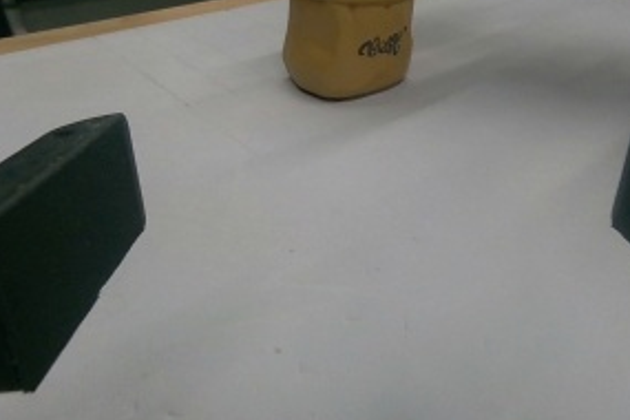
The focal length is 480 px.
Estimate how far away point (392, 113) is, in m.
0.287
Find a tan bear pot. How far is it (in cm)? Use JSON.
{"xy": [348, 34], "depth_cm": 27.4}
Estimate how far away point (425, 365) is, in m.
0.149
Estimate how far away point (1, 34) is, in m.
1.381
